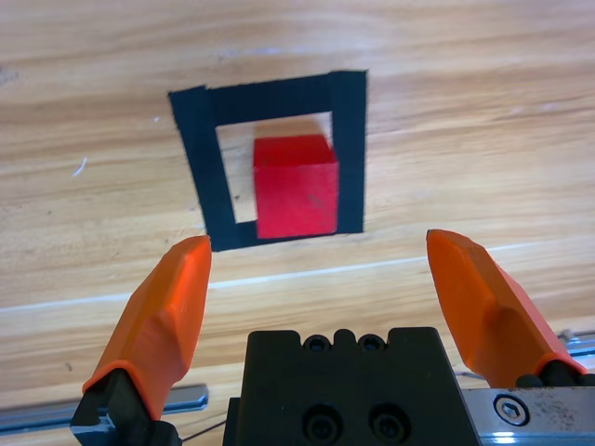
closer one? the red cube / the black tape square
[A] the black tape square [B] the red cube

[B]

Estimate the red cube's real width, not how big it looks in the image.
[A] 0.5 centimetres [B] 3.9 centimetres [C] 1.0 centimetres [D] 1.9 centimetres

[B]

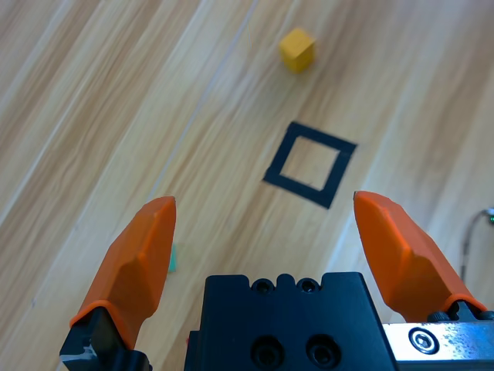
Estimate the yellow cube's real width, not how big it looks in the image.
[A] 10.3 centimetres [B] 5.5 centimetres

[B]

